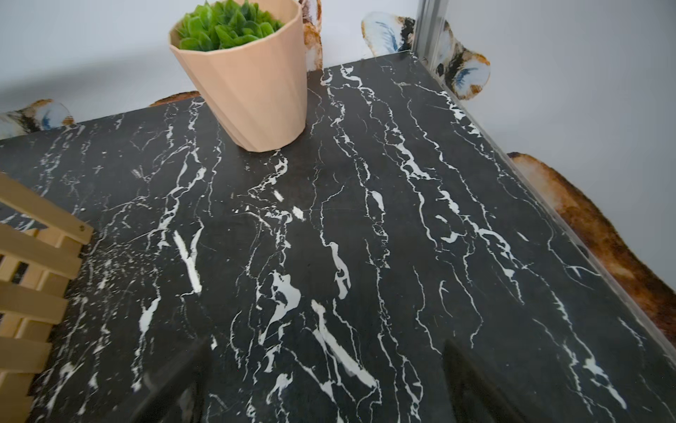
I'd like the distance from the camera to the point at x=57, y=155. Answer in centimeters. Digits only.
36.0
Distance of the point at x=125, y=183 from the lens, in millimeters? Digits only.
310
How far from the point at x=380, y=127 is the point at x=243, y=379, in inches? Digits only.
11.7
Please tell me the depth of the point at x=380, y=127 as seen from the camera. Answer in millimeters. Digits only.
317
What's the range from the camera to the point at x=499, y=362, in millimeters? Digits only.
170
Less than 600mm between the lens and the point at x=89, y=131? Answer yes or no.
Yes
